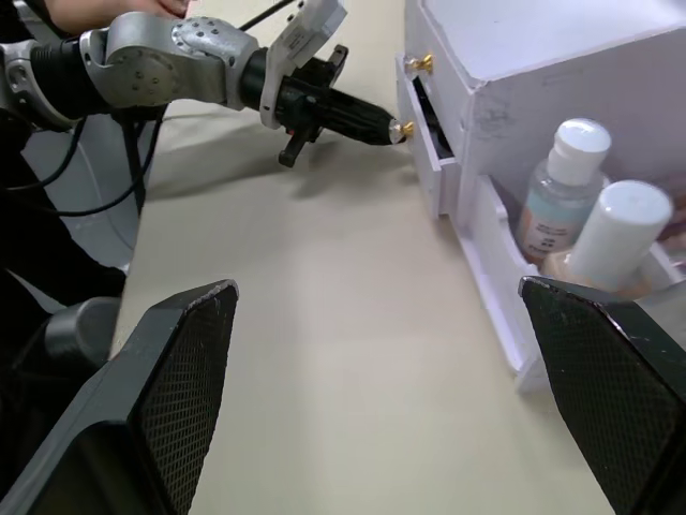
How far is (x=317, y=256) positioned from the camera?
308mm

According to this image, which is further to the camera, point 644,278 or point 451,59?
point 451,59

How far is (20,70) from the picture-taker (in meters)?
0.323

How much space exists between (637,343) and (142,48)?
1.159ft

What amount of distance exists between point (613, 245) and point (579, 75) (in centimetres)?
10.0

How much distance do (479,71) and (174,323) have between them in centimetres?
19.9

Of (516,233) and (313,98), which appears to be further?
(313,98)

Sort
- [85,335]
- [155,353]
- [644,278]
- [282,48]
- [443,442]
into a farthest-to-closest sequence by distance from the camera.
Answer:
[85,335] → [282,48] → [443,442] → [644,278] → [155,353]

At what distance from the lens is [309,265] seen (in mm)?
304

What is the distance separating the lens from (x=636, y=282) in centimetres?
17.6

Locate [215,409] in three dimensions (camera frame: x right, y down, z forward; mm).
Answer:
(-25, 31, 84)

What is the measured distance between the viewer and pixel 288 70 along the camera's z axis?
0.312 meters

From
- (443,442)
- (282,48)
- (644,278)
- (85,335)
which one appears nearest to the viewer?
(644,278)

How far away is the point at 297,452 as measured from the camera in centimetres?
22.9

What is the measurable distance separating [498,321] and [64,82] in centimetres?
36.6

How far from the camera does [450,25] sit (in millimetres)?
243

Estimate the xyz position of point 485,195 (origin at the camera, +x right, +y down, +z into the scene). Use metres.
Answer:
(0.081, -0.033, 0.240)

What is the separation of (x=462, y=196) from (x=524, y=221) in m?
0.049

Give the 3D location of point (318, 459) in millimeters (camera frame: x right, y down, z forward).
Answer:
(-13, 111, 226)

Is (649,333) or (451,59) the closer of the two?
(649,333)

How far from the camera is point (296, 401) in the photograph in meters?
0.246

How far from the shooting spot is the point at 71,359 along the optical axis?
15.78 inches

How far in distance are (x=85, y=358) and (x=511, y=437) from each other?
38.6cm
